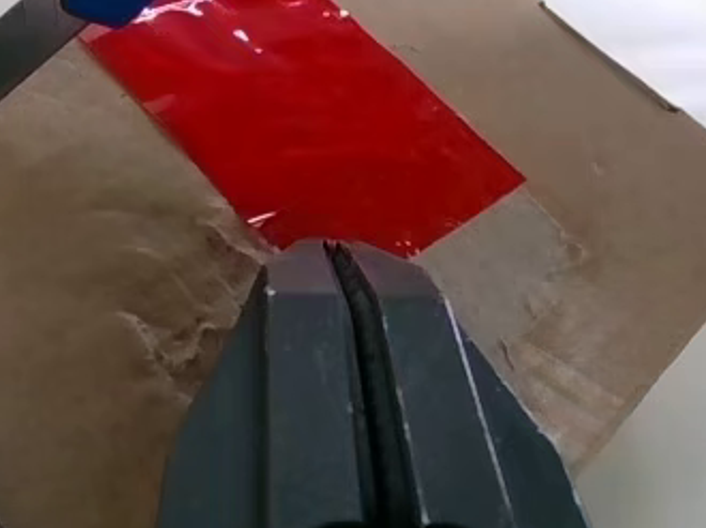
From the camera, how far is the bright red tape strip at column 309, row 110? Use a full sentence.
The z-distance from the camera to the bright red tape strip at column 309, row 110 is 0.132 m.

Camera-to-spot at column 608, row 182 range? Use a full sentence.
The depth of the spot at column 608, row 182 is 0.148 m.

Of the two, the spot at column 148, row 240 and the spot at column 22, row 520, which is closest to the camera? Use a full sentence.
Comparing the spot at column 148, row 240 and the spot at column 22, row 520, the smaller distance from the camera belongs to the spot at column 22, row 520.

Less than 0.04 m between the lens and the spot at column 503, row 439? Answer yes or no.
no

depth from camera for the spot at column 315, row 400
Use a full sentence.
The spot at column 315, row 400 has a depth from the camera of 0.067 m.

Which is nearer to the camera, would you say: the spot at column 630, row 120 or the spot at column 28, row 381? Use a full sentence.
Measured from the camera, the closer of the spot at column 630, row 120 and the spot at column 28, row 381 is the spot at column 28, row 381.

How far apart are the spot at column 28, row 381 and the bright red tape strip at column 309, row 110 in real space, point to point? Use a full sentence.
As the crow flies, the spot at column 28, row 381 to the bright red tape strip at column 309, row 110 is 0.063 m.

